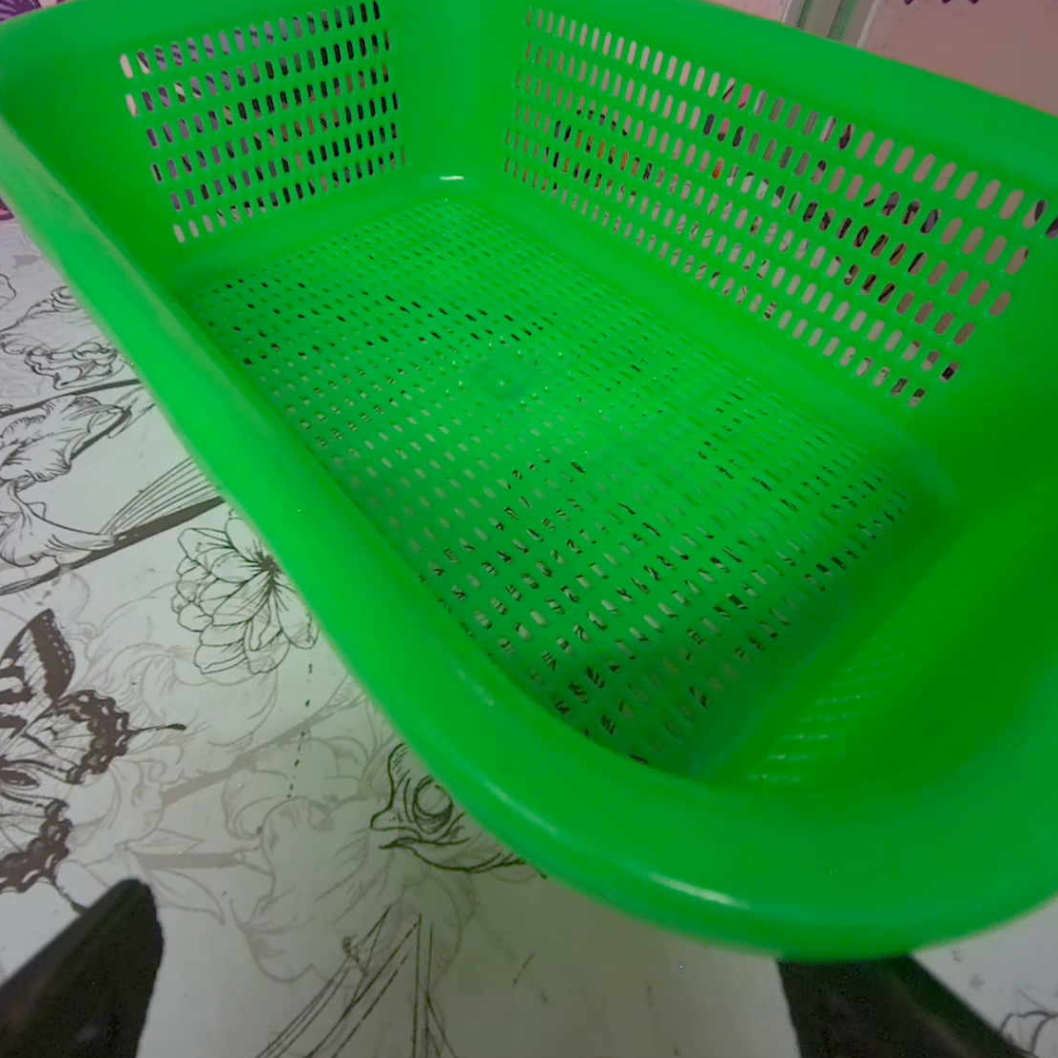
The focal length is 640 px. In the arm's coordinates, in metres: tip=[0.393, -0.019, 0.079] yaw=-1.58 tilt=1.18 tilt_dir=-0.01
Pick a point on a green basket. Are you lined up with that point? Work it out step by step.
Green basket: pixel (656, 861)
Where the gripper would land if it went straight down: (467, 916)
Gap right in the picture ≈ 0.020 m
Gap up in the picture ≈ -0.004 m
Picture right, in the arm's axes = (cos(yaw), sin(yaw)) = (cos(-1.58), sin(-1.58)) = (-0.009, -1.000)
Picture up, in the arm's axes = (-sin(yaw), cos(yaw)) = (1.000, -0.009)
Move = gap right × picture right + gap up × picture up = 0.020 × (-0.009, -1.000) + (-0.004) × (1.000, -0.009) = (-0.004, -0.020) m
Target = tip + move = (0.393, -0.019) + (-0.004, -0.020) = (0.389, -0.039) m
Distance to move = √((-0.004)² + (-0.020)²) = 0.02040 m
Lined up (within 0.02 m)? 0.02040 ≥ 0.02, so no
